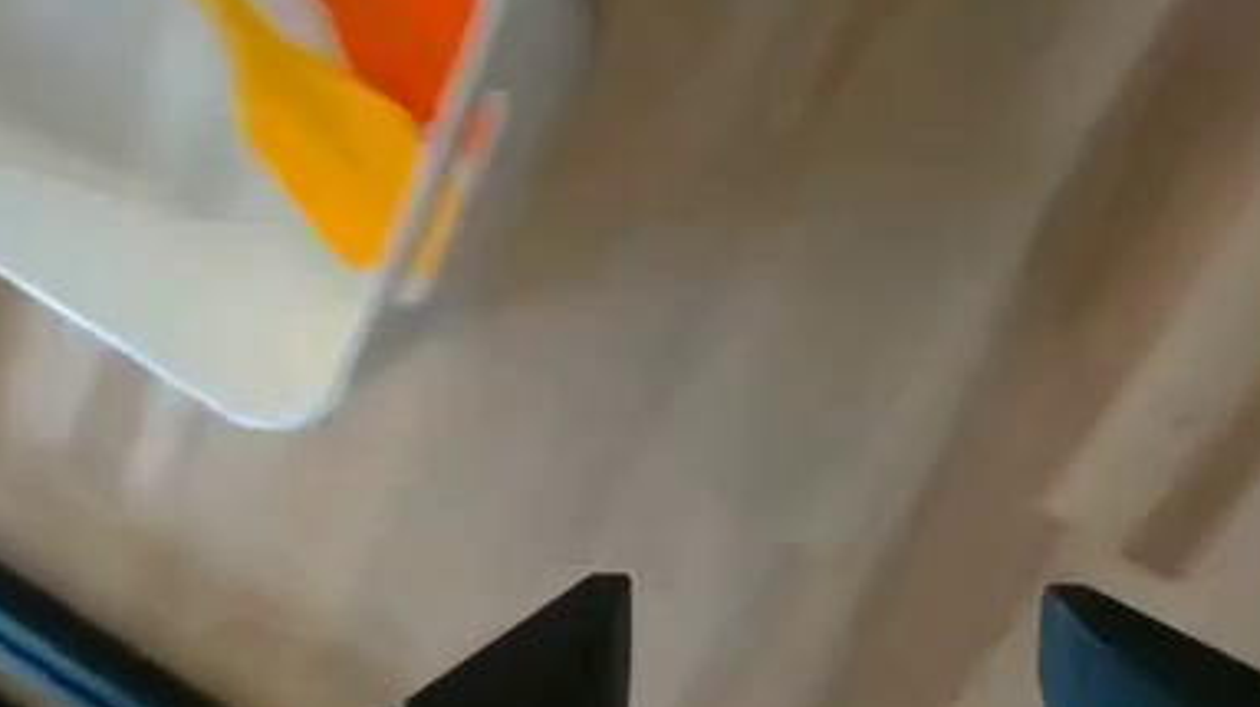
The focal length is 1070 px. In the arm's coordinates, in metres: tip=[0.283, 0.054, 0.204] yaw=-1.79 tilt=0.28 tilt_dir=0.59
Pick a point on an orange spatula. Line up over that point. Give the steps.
Orange spatula: at (393, 1)
Going straight down, the gripper lands at: (918, 418)
Offset right in the picture ≈ -0.139 m
Offset up in the picture ≈ 0.113 m
Picture right, in the arm's axes = (cos(yaw), sin(yaw)) = (cos(-1.79), sin(-1.79)) = (-0.217, -0.976)
Picture up, in the arm's axes = (-sin(yaw), cos(yaw)) = (0.976, -0.217)
Move = offset right × picture right + offset up × picture up = -0.139 × (-0.217, -0.976) + 0.113 × (0.976, -0.217) = (0.140, 0.111) m
New position = tip + move = (0.283, 0.054) + (0.140, 0.111) = (0.423, 0.165) m
Length of the move = √(0.140² + 0.111²) = 0.179 m
Already lined up (within 0.02 m)? 0.179 ≥ 0.02, so no
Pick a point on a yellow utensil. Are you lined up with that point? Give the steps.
Yellow utensil: at (327, 133)
Going straight down, the gripper lands at: (918, 418)
Offset right in the picture ≈ -0.162 m
Offset up in the picture ≈ 0.081 m
Picture right, in the arm's axes = (cos(yaw), sin(yaw)) = (cos(-1.79), sin(-1.79)) = (-0.217, -0.976)
Picture up, in the arm's axes = (-sin(yaw), cos(yaw)) = (0.976, -0.217)
Move = offset right × picture right + offset up × picture up = -0.162 × (-0.217, -0.976) + 0.081 × (0.976, -0.217) = (0.114, 0.141) m
New position = tip + move = (0.283, 0.054) + (0.114, 0.141) = (0.397, 0.195) m
Length of the move = √(0.114² + 0.141²) = 0.181 m
Lined up (within 0.02 m)? 0.181 ≥ 0.02, so no
